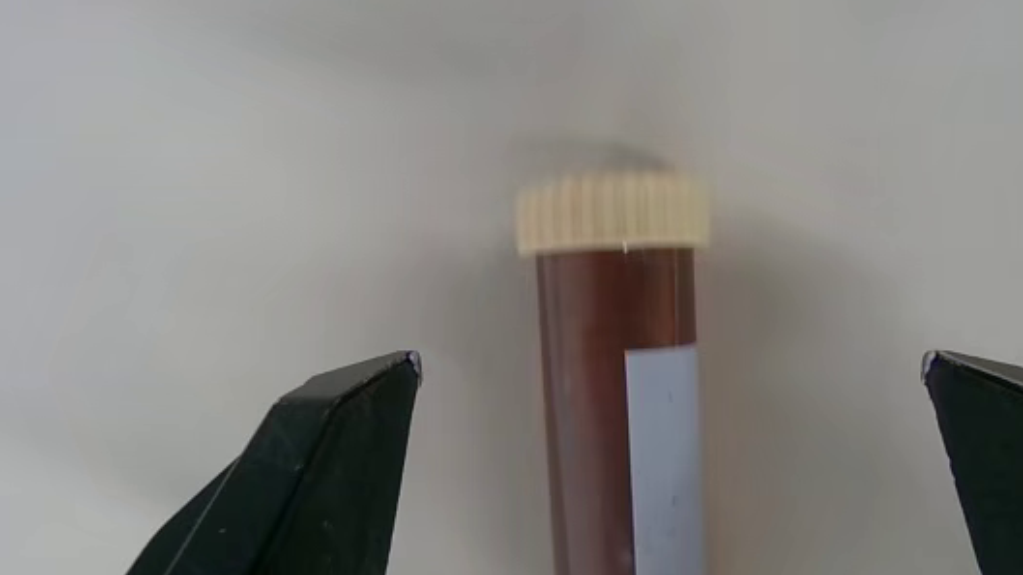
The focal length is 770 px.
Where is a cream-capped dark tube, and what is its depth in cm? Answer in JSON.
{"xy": [615, 239], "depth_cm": 11.9}
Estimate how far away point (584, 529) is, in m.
0.129
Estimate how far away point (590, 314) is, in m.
0.123
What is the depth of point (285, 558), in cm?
6.4
